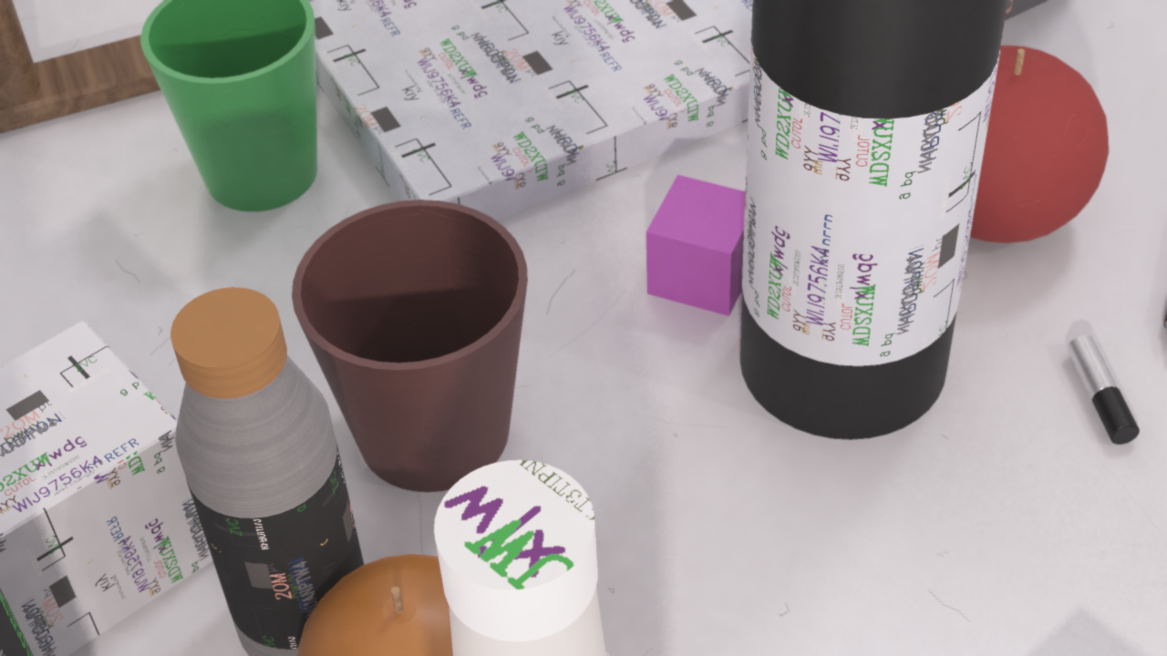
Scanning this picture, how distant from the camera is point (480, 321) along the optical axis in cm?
64.1

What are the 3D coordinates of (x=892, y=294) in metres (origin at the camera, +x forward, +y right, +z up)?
(0.588, 0.100, 0.011)

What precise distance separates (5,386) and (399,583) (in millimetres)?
152

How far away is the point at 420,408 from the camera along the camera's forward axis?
23.14 inches

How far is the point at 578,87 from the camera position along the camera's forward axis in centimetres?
74.6

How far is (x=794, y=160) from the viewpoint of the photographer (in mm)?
557

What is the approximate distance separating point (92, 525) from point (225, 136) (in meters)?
0.189

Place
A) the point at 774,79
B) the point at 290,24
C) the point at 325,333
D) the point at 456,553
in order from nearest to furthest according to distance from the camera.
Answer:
the point at 456,553 → the point at 774,79 → the point at 325,333 → the point at 290,24

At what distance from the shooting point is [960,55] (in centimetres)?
52.1

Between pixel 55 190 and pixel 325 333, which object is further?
pixel 55 190

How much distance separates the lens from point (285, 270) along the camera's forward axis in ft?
2.333

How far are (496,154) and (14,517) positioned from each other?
0.255 meters

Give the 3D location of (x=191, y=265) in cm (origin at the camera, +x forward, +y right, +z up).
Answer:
(71.5, -15.5, 2.5)

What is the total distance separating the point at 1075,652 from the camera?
580 mm

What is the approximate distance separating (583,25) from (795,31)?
0.857 ft

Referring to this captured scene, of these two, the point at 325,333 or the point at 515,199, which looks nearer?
the point at 325,333

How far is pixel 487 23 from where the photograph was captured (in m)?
0.777
